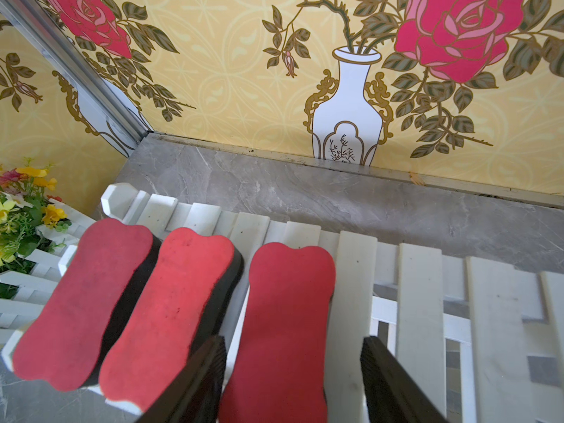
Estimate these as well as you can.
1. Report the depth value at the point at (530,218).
~38.8 centimeters
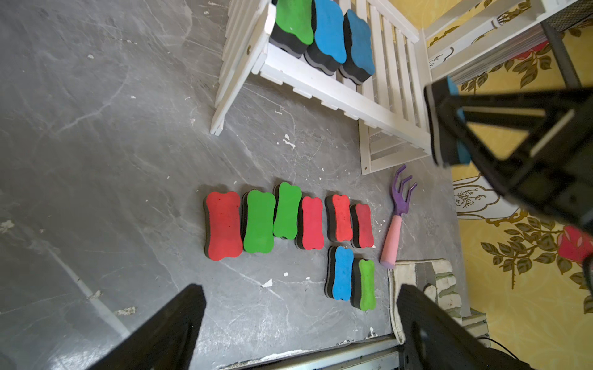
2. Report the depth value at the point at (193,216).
~23.7 centimeters
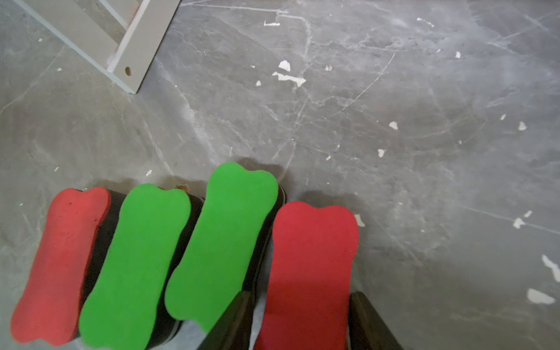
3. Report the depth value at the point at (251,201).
~11.2 centimeters
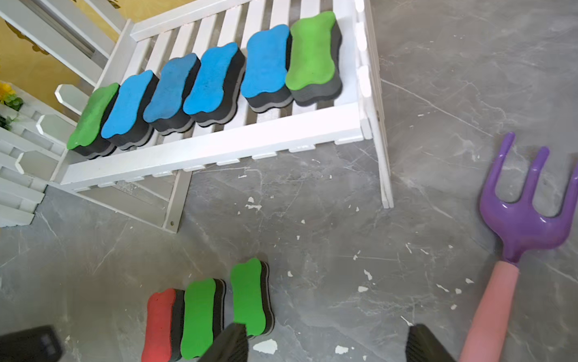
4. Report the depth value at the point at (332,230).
~30.0 centimeters
